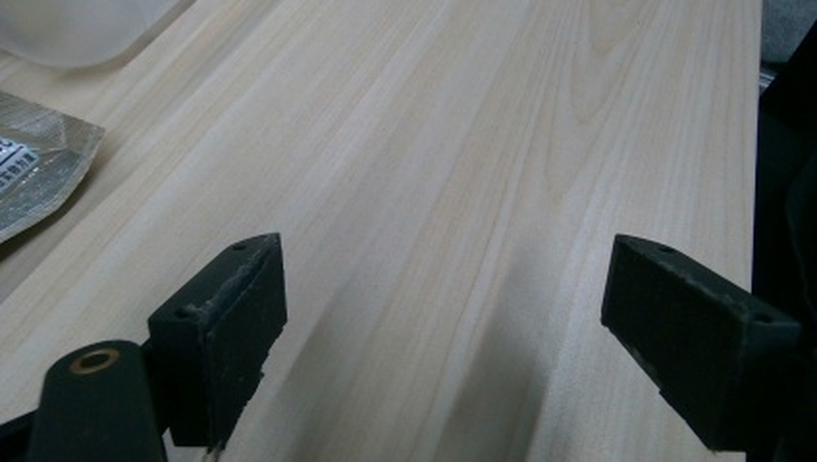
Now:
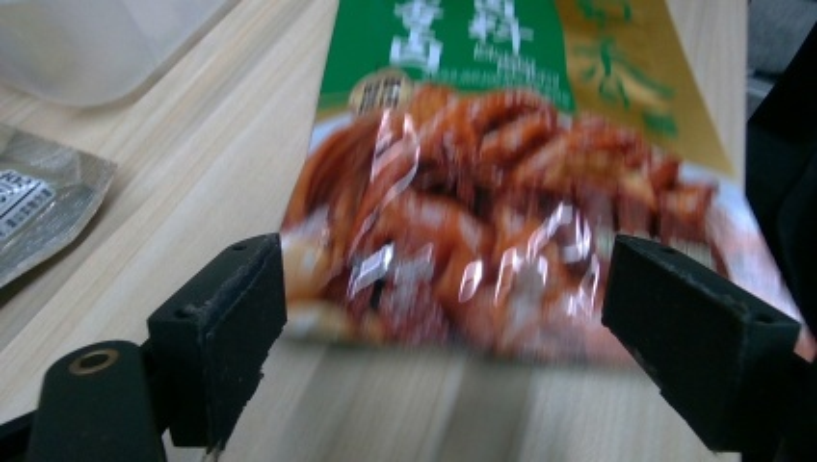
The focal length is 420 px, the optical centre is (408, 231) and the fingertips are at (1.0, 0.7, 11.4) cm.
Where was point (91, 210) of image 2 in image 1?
[77, 177]
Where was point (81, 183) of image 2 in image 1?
[67, 149]
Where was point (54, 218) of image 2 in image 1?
[38, 185]
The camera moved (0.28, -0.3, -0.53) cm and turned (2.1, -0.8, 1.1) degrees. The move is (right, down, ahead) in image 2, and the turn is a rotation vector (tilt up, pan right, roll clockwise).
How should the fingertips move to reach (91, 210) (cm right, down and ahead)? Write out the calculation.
In image 1: (77, 177)
Lens distortion: small
Corrected for the turn = (77, 177) rotated by (-2.1, 0.8, -1.1) degrees = (87, 199)
Parallax in y = 199 − 210 = -11 px
Pixels from centre = 199 − 231 = -32 px
Depth = (focal length × move down − pixels from centre × move ahead) / parallax = (420 × (-0.3) − (-32) × (-0.53)) / (-11) = (-126 − 16.96) / (-11) = -142.96 / (-11) = 13.0 cm
Right of the camera = (x − centre x) × depth / focal length = (91 − 408) × 13.0 / 420 = -9.8 cm
Down from the camera = (y − centre y) × depth / focal length = (210 − 231) × 13.0 / 420 = -0.7 cm
From the fingertips = (right, down, depth) − fingertips = (-9.8, -0.7, 13.0) − (1.0, 0.7, 11.4) = (-10.8, -1.4, 1.6) cm
Would closing now pinch that exact spot? no
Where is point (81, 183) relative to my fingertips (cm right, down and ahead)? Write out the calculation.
In image 1: (67, 149)
Lens distortion: small
Corrected for the turn = (67, 149) rotated by (-2.1, 0.8, -1.1) degrees = (77, 172)
Parallax in y = 172 − 183 = -11 px
Pixels from centre = 172 − 231 = -59 px
Depth = (focal length × move down − pixels from centre × move ahead) / parallax = (420 × (-0.3) − (-59) × (-0.53)) / (-11) = (-126 − 31.27) / (-11) = -157.27 / (-11) = 14.3 cm
Right of the camera ≈ -11.3 cm
Down from the camera ≈ -1.6 cm
From the fingertips = (right, down, depth) − fingertips = (-11.3, -1.6, 14.3) − (1.0, 0.7, 11.4) = (-12.3, -2.3, 2.9) cm
Would closing now pinch that exact spot? no
